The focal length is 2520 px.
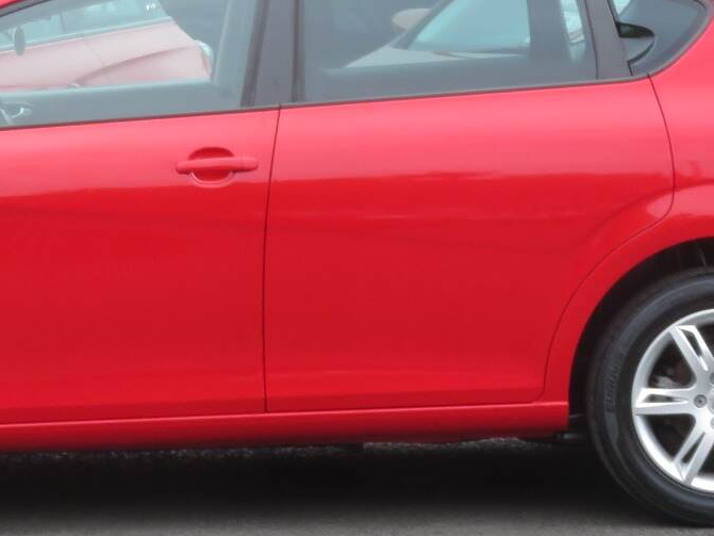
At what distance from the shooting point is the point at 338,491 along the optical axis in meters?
6.97

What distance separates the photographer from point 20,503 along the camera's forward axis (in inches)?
267

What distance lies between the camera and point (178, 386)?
6.31 m

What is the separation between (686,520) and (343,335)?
996mm

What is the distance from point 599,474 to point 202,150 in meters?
1.68

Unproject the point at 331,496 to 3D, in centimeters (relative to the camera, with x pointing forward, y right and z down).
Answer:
(691, -7, 62)

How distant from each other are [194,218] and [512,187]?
0.80 m

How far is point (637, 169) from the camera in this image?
6.36m

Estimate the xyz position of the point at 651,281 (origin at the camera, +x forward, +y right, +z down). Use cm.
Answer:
(649, 75, 3)

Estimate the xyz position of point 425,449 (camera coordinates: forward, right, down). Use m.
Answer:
(7.61, 0.20, 0.54)

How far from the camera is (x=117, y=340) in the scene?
20.6 feet

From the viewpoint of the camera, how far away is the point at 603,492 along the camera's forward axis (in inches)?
275

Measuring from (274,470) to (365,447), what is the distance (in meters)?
0.46

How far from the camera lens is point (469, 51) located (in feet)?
21.2

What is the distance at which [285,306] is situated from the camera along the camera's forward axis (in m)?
6.30

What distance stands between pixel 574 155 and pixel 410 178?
42cm

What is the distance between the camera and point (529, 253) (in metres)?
6.36

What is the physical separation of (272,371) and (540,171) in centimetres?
83
